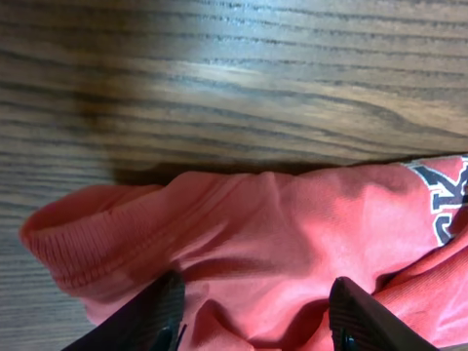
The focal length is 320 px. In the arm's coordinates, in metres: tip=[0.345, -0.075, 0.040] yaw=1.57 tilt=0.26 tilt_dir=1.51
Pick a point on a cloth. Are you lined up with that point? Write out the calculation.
Cloth: pixel (287, 214)
Spot straight below the gripper: (246, 258)
Offset right in the picture ≈ 0.016 m
Offset up in the picture ≈ 0.010 m
Picture right, in the arm's axes = (cos(yaw), sin(yaw)) = (cos(1.57), sin(1.57)) = (0.001, 1.000)
Picture up, in the arm's axes = (-sin(yaw), cos(yaw)) = (-1.000, 0.001)
Move = offset right × picture right + offset up × picture up = 0.016 × (0.001, 1.000) + 0.010 × (-1.000, 0.001) = (-0.010, 0.016) m
New position = tip + move = (0.345, -0.075) + (-0.010, 0.016) = (0.335, -0.059) m
Distance to move = √((-0.010)² + 0.016²) = 0.019 m
Lined up (within 0.02 m)? 0.019 < 0.02, so yes
